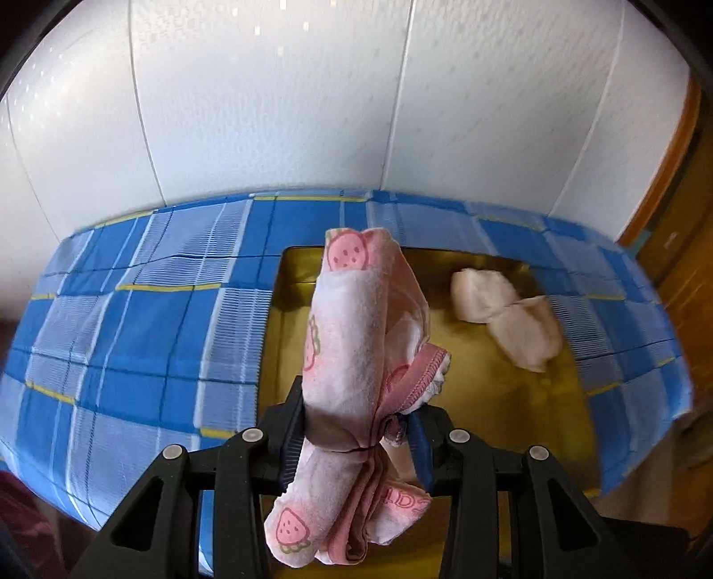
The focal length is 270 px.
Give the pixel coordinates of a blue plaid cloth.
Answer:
(134, 320)

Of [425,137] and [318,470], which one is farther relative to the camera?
[425,137]

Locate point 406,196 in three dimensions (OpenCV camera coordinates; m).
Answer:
(0.083, -0.177, 0.411)

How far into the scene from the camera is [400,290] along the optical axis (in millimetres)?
106

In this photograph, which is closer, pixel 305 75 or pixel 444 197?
pixel 305 75

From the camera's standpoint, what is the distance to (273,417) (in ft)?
0.280

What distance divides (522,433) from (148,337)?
39.5 centimetres

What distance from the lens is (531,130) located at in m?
0.295

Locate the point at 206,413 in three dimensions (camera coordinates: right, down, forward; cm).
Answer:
(-12.7, 9.2, 20.0)

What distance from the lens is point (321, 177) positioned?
37.7 cm

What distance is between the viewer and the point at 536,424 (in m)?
0.213

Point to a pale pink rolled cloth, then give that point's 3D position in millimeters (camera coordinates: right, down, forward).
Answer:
(504, 316), at (151, 10, 248)

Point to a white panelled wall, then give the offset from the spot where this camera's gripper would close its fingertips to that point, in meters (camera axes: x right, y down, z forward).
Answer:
(312, 111), offset (-0.054, -0.290, 0.158)

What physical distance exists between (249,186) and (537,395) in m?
0.475

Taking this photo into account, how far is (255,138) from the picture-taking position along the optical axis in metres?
0.308

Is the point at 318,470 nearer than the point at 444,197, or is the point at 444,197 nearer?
the point at 318,470

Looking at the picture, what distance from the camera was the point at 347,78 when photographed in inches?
9.98

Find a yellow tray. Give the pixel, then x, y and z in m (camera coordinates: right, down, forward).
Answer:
[513,401], at (0.157, 0.093, 0.228)

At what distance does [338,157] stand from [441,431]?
1.232 feet

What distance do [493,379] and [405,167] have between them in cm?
31.6

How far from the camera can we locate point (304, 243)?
0.328 metres
